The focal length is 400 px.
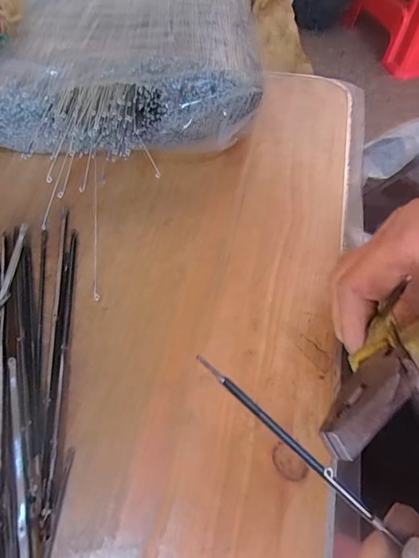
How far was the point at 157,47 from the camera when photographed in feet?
0.944

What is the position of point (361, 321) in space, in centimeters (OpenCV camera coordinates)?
(7.4, 2.1, 20.2)

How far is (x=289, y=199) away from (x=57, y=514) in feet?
0.826

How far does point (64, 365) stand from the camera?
0.253m

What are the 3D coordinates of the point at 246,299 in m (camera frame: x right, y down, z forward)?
(0.025, 0.014, 0.274)

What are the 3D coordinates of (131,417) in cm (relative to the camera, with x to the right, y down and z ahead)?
(-4.6, 8.1, 23.9)

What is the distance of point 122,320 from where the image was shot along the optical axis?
0.265 meters

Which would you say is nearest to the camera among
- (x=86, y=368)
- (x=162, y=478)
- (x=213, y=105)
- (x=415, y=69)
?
(x=162, y=478)

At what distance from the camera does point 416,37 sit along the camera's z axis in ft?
4.081

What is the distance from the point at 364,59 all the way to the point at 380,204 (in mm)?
835

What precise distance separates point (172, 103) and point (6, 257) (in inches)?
6.50

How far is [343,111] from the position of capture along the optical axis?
0.359m

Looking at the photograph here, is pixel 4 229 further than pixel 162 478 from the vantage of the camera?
Yes

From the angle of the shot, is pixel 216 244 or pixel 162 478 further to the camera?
pixel 216 244

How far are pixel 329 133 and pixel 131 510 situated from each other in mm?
312

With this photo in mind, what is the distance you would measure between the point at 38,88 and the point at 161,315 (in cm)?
18.9

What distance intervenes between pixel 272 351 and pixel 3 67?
0.276m

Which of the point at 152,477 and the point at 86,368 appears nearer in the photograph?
the point at 152,477

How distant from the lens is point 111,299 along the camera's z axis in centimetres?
27.3

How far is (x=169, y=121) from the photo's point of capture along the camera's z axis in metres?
0.306

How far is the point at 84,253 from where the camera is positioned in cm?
29.2

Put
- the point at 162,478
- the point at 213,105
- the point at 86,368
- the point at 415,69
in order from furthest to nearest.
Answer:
the point at 415,69 → the point at 213,105 → the point at 86,368 → the point at 162,478

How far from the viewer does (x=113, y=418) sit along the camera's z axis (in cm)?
23.9
